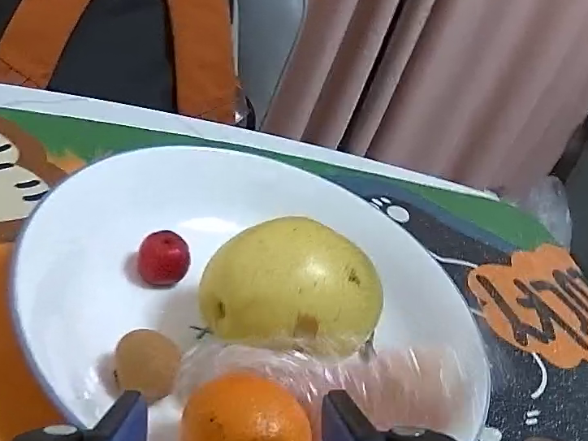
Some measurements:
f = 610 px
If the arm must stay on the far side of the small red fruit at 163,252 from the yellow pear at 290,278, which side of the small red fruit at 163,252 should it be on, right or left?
left
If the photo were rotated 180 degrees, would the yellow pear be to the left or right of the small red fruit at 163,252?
left
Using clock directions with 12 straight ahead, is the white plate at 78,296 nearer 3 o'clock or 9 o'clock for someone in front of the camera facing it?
3 o'clock
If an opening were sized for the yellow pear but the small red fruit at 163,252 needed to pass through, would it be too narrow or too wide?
too wide
